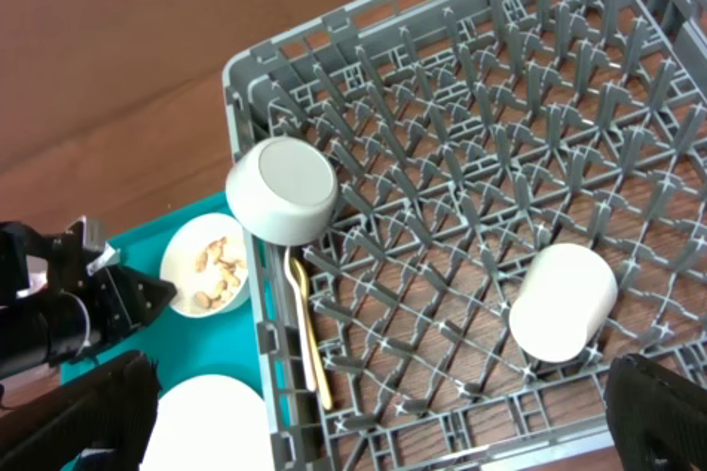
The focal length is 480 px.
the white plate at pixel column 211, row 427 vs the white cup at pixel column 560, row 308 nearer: the white cup
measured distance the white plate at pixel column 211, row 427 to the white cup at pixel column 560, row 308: 15 inches
